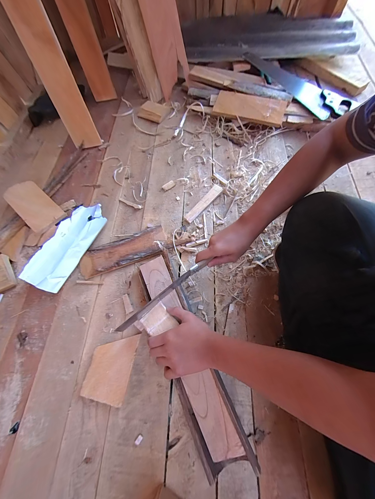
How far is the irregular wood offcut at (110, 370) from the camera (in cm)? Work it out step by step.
Opposite edges: (138, 334), (116, 408)
Real size ~ 17.1 cm
Apparent size = sqrt((138 - 116)**2 + (408 - 334)**2) = 77 px
Focal length ~ 190 px
Distance from the camera = focal length * real size / apparent size = 190 * 17.1 / 77 = 42.2 cm
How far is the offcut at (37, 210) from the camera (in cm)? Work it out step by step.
Opposite edges: (13, 185), (53, 225)
Real size ~ 17.3 cm
Apparent size = sqrt((53 - 13)**2 + (225 - 185)**2) = 57 px
Distance from the camera = focal length * real size / apparent size = 190 * 17.3 / 57 = 57.7 cm
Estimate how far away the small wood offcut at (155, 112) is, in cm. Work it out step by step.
Opposite edges: (139, 107), (167, 116)
Real size ~ 11.7 cm
Apparent size = sqrt((167 - 139)**2 + (116 - 107)**2) = 29 px
Distance from the camera = focal length * real size / apparent size = 190 * 11.7 / 29 = 76.7 cm
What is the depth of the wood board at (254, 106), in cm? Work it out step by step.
Opposite edges: (215, 102), (284, 115)
Real size ~ 24.4 cm
Apparent size = sqrt((284 - 215)**2 + (115 - 102)**2) = 70 px
Distance from the camera = focal length * real size / apparent size = 190 * 24.4 / 70 = 66.2 cm
